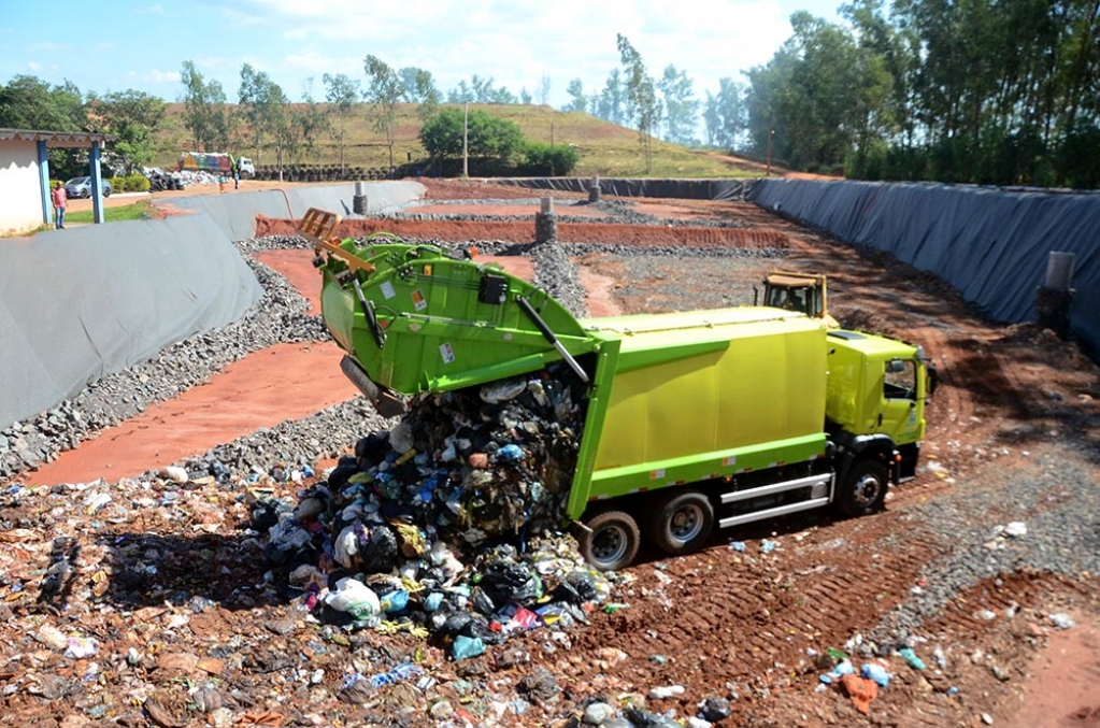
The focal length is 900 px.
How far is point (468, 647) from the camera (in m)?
7.535
